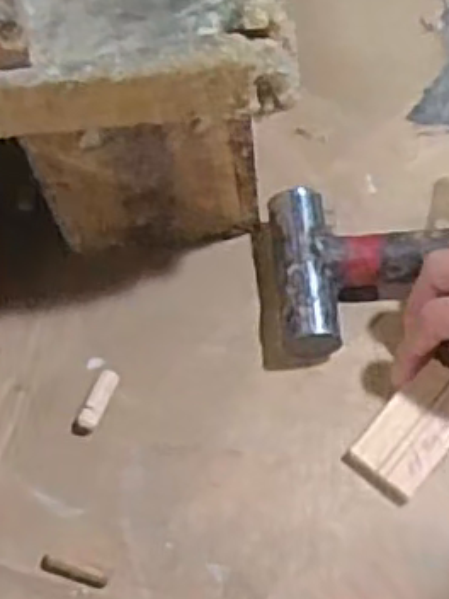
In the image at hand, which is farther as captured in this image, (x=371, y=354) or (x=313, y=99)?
(x=313, y=99)

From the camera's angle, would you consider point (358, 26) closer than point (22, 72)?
No

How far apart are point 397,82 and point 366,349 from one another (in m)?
0.174

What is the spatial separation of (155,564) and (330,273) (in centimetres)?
16.1

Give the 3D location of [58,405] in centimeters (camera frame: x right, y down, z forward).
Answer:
(-8.2, 5.2, 49.5)

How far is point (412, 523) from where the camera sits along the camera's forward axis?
0.459 m

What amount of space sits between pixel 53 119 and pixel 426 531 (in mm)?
251

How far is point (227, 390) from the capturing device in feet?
1.620

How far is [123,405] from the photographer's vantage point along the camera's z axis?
0.490 metres

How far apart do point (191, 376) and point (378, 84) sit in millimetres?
211

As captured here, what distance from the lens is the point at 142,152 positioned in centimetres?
45.1

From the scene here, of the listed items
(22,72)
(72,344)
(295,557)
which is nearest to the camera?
(22,72)

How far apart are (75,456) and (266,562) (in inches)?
4.13

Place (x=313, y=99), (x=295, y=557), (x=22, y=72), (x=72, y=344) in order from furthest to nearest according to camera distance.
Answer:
(x=313, y=99), (x=72, y=344), (x=295, y=557), (x=22, y=72)

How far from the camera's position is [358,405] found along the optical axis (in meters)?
0.482

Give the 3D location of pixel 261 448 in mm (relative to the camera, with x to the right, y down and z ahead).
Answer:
(18, 72, 475)

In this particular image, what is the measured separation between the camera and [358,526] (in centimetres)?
45.9

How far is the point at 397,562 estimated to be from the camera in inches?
17.79

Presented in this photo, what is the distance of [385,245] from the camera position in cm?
49.3

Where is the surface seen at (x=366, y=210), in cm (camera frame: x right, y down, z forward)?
(7.9, -4.9, 53.4)

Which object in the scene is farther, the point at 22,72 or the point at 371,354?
the point at 371,354

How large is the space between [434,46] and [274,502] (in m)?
0.293

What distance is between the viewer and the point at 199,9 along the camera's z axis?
42.0 centimetres
